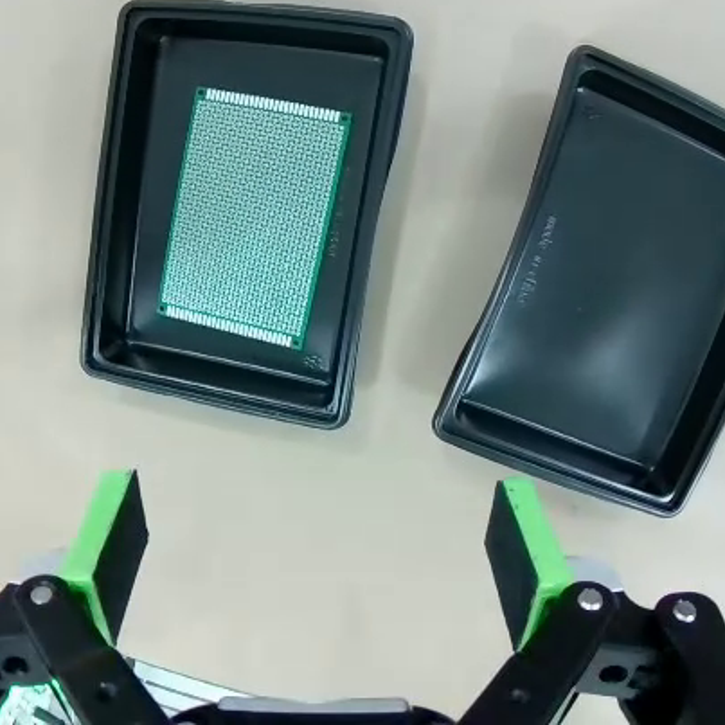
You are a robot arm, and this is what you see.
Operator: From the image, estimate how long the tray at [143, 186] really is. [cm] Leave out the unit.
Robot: 18.9
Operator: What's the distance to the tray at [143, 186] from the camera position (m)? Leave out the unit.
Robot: 0.322
